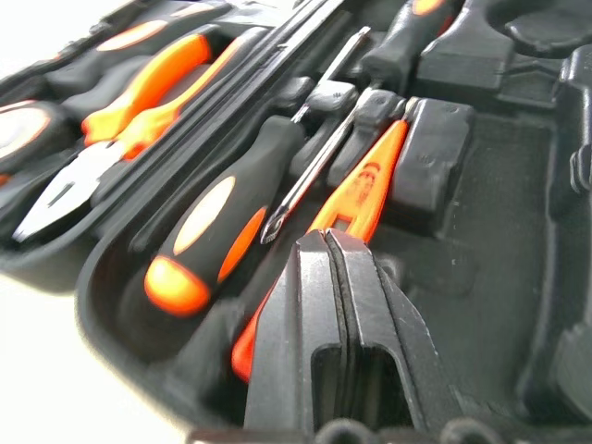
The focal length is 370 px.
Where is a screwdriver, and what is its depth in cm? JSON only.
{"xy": [210, 240], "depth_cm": 11.5}
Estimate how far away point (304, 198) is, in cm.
13.5
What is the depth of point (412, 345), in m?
0.06
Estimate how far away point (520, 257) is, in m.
0.11
